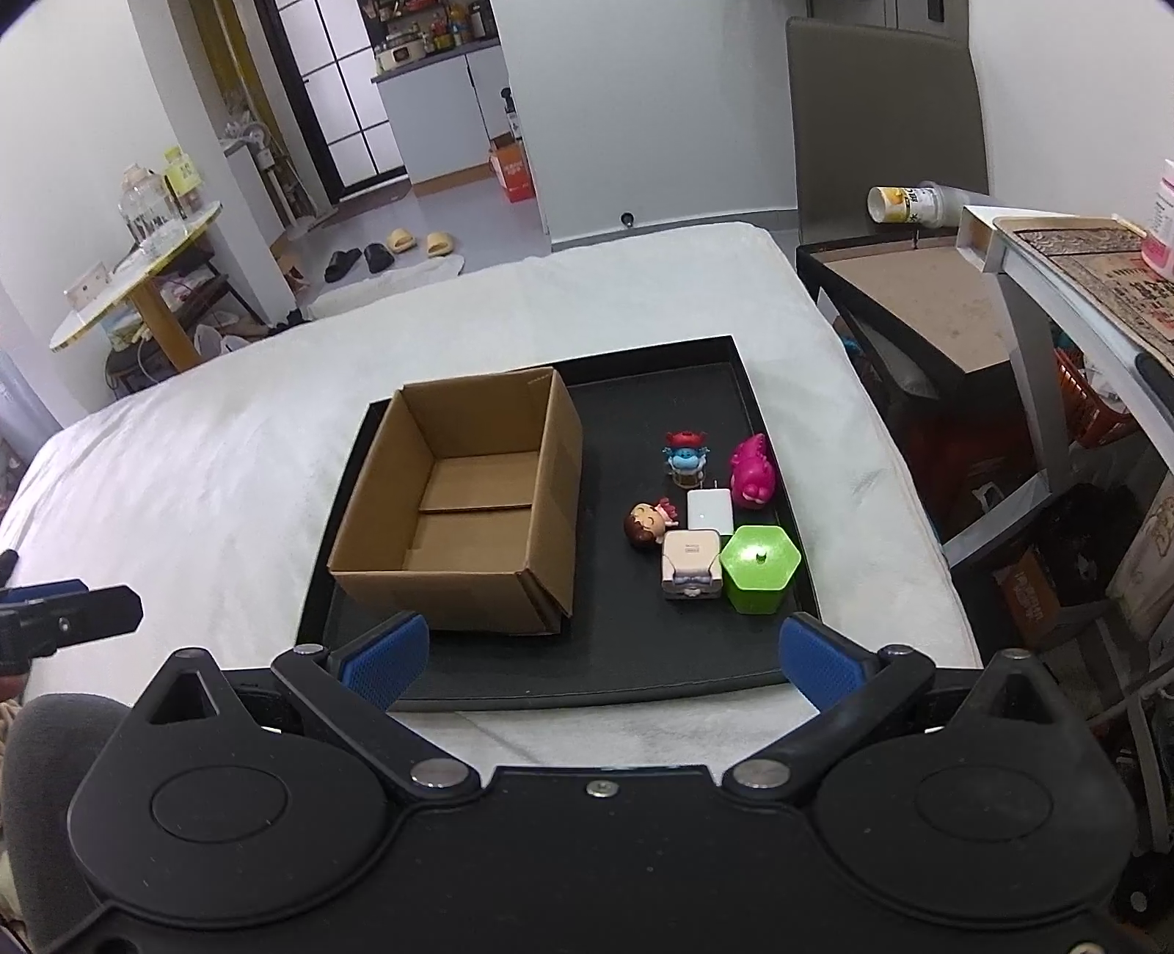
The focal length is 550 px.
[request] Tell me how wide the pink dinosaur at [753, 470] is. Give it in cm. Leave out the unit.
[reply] 3.9
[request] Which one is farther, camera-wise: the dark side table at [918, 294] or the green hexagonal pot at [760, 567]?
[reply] dark side table
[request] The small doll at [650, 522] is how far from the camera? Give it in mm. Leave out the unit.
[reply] 413
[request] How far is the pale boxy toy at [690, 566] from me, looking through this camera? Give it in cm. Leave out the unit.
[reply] 37.0
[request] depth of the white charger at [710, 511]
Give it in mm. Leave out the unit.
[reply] 422
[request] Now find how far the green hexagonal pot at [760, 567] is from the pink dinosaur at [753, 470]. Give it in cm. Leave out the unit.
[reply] 9.2
